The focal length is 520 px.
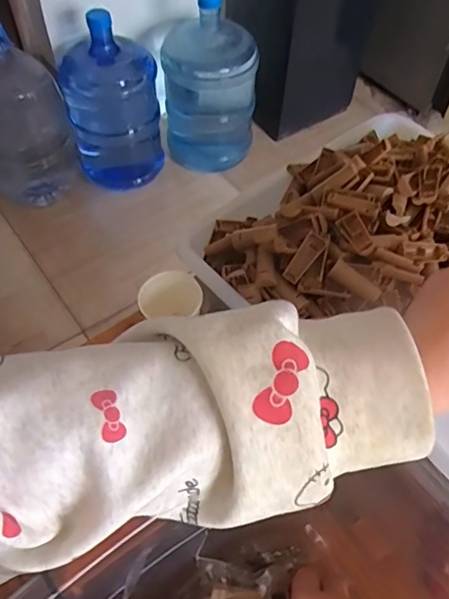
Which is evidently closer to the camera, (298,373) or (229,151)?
(298,373)

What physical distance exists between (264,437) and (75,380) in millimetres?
90

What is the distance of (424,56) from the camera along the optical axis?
65.15 inches

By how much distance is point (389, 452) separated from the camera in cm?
24.7

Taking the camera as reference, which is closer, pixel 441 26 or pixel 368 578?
pixel 368 578

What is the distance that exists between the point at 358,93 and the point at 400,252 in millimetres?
1470

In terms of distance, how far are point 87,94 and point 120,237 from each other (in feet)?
1.236

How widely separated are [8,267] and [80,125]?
1.439 feet

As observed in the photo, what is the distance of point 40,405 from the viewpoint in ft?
0.742

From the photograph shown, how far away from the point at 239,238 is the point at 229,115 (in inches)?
41.18

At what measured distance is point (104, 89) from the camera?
1371mm

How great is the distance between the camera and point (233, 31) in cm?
141.4

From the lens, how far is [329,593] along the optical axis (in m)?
0.355

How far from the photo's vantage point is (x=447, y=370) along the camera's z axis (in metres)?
0.253

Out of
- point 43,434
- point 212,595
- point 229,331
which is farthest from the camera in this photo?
point 212,595

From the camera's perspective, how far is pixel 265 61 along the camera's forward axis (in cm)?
161.5

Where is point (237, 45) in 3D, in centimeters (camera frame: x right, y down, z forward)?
(3.5, -66.7, 142.5)

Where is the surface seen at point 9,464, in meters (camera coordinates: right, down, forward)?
(-0.095, 0.073, 0.224)

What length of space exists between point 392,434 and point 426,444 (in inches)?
0.68

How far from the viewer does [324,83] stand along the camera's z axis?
1711 millimetres

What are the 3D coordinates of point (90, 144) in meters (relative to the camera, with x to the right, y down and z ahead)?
(-0.372, -0.428, 1.481)

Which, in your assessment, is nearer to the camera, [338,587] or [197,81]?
[338,587]

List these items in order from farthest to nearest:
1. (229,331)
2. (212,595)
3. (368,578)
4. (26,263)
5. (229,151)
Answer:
(229,151), (26,263), (368,578), (212,595), (229,331)
